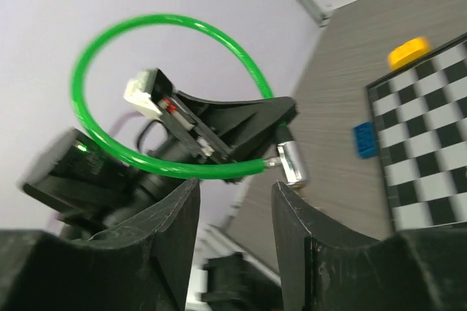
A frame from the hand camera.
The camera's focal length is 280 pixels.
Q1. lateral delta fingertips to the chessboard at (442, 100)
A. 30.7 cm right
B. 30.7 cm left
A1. A

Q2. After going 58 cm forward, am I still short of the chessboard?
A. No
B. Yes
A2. A

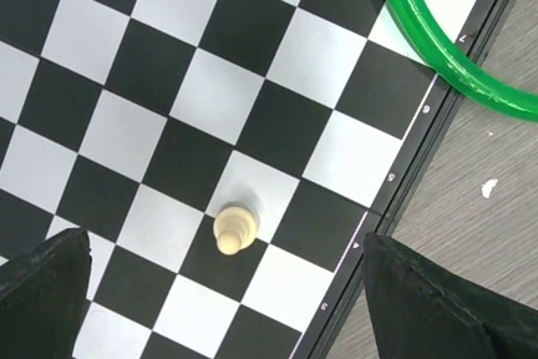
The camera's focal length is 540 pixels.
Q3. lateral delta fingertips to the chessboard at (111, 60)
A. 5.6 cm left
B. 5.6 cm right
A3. A

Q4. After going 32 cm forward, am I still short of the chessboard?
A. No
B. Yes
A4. A

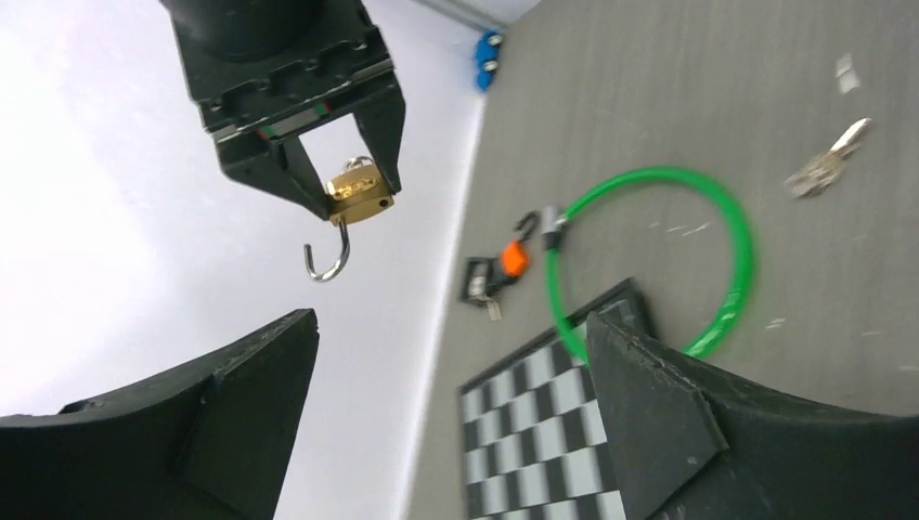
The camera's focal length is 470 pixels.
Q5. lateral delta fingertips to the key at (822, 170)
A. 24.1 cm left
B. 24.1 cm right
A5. B

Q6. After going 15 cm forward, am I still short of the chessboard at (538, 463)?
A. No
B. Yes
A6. A

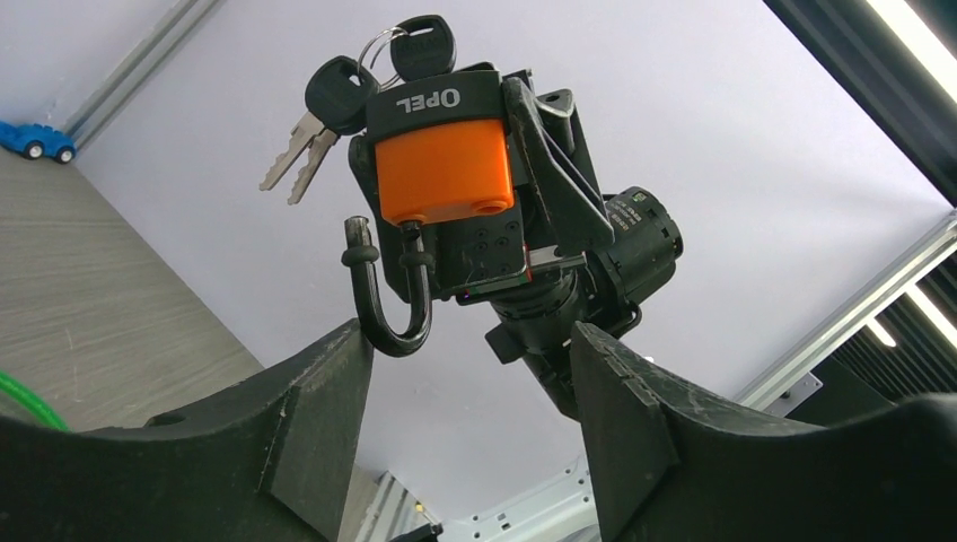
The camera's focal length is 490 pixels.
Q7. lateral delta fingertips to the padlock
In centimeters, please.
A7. 0.9 cm left

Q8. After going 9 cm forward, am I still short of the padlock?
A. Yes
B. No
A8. B

